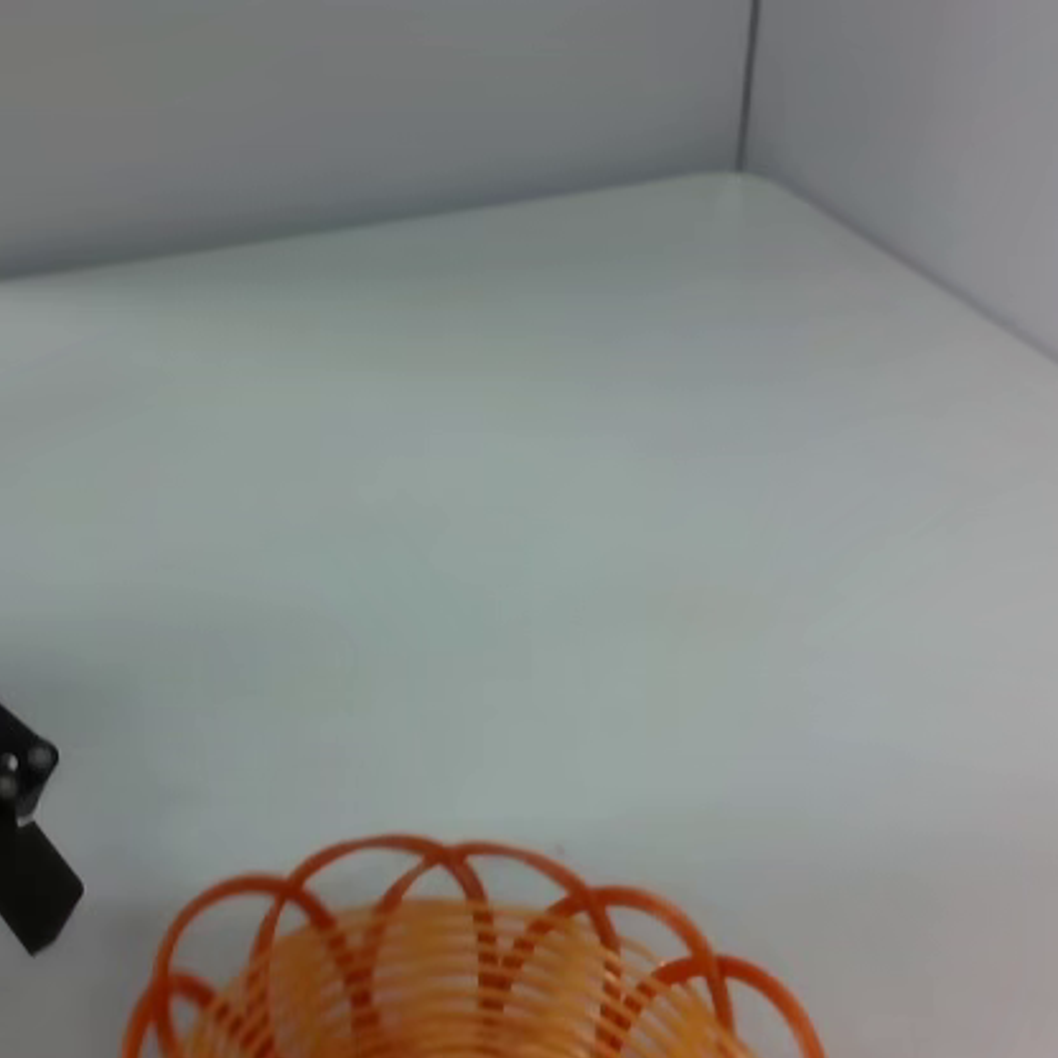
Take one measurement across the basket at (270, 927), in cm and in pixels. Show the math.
True size ≈ 11.8 cm
Opposite edges: (128, 1027), (812, 1027)
Size in pixels = 812 − 128 = 684 px
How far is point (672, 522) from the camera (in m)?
0.48
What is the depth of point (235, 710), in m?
0.42
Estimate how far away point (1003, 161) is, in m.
0.56
